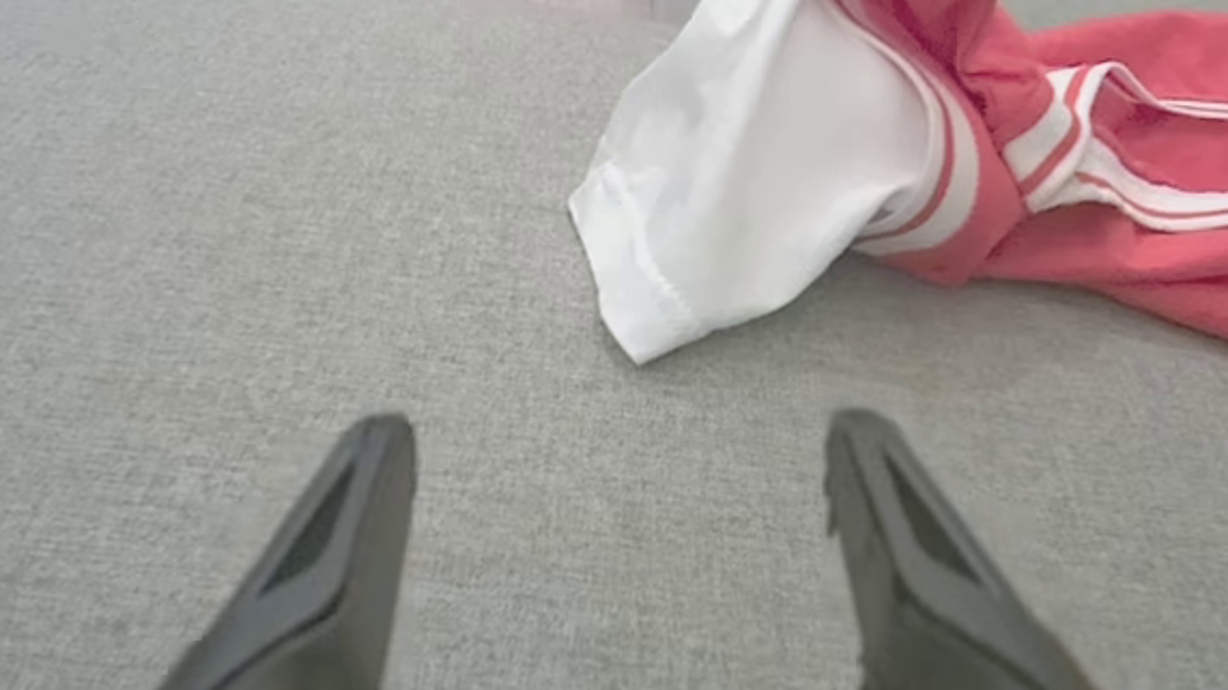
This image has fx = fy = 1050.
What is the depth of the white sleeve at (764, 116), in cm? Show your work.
Actual span ~ 6.7 cm
Opposite edges: (669, 49), (894, 209)
Span in the image = sqrt((894 - 669)**2 + (209 - 49)**2) = 276 px
Distance = focal length * actual span / span in the image = 1050 * 6.7 / 276 = 25.5 cm
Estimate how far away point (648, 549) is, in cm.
20.0
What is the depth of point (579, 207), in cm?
27.6
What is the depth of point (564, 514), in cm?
20.3
